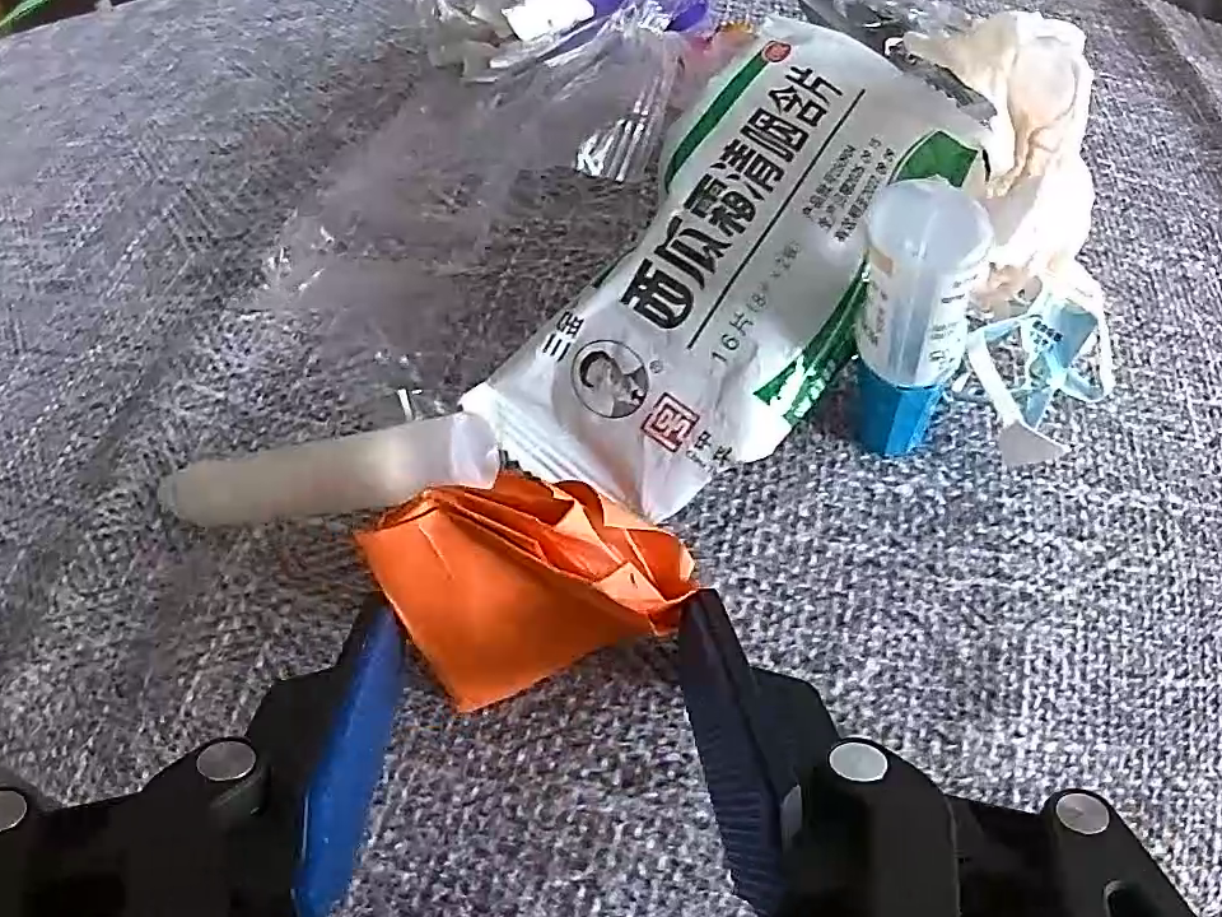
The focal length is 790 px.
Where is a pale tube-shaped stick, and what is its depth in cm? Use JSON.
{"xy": [383, 466], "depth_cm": 13.2}
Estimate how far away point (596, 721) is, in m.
0.122
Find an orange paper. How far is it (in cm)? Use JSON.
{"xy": [518, 576], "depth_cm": 11.6}
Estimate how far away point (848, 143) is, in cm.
14.0
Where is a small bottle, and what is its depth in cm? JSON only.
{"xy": [928, 237], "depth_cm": 10.1}
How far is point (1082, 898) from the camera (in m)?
0.050
